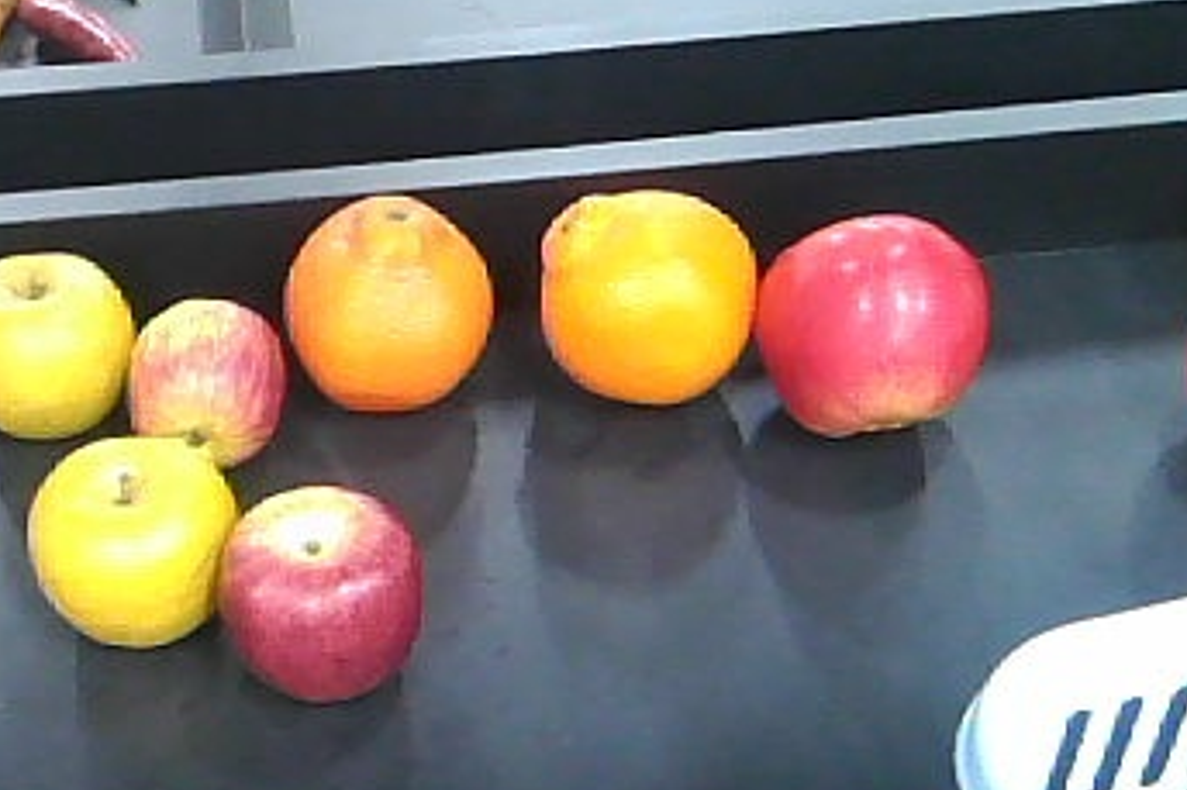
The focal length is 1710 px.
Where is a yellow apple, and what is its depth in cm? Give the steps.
Location: (36, 332)
Edge pixels: (39, 253), (39, 436)
Apparent span = 436 - 253 = 183 px
Actual span: about 7.8 cm
Distance = focal length * actual span / apparent span = 1710 * 7.8 / 183 = 72.9 cm
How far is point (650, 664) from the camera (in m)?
0.653
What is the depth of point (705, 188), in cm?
77.1
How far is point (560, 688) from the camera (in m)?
0.646
